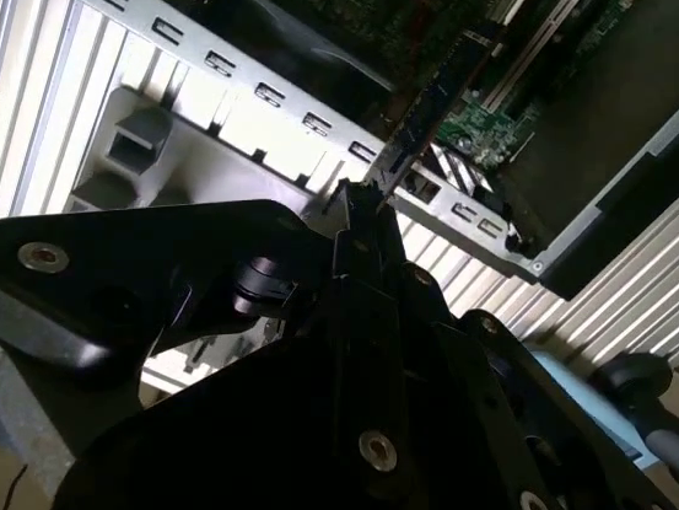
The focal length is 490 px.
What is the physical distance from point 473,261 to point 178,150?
262mm

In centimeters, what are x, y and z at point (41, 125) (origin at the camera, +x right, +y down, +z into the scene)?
(-23.5, -10.2, 38.0)

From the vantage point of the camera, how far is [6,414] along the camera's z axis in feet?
0.223

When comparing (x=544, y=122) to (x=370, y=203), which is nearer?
(x=370, y=203)

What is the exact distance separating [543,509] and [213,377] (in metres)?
0.049

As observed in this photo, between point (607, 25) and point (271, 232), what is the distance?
320 millimetres

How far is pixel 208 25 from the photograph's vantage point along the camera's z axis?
186 mm

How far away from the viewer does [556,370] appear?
445 mm

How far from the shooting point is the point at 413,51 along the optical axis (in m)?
0.329

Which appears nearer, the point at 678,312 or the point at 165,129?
the point at 165,129

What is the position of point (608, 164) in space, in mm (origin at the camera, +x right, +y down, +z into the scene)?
(131, -44, 231)

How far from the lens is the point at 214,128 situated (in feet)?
1.229

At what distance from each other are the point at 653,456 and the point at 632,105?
39.8cm

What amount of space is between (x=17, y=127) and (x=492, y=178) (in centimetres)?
37.3

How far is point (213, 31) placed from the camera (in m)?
0.185

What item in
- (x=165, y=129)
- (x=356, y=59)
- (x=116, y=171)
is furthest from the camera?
(x=116, y=171)

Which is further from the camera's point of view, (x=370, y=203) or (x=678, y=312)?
(x=678, y=312)

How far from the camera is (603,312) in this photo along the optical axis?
0.450 meters

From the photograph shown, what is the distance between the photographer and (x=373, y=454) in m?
0.063

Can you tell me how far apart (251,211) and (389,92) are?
5.14 inches

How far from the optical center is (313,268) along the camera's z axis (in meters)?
0.108

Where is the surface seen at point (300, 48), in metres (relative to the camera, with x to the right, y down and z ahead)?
(-0.016, -0.086, 0.200)

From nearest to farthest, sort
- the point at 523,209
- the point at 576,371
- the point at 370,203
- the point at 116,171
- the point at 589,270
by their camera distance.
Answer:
the point at 370,203
the point at 589,270
the point at 523,209
the point at 116,171
the point at 576,371
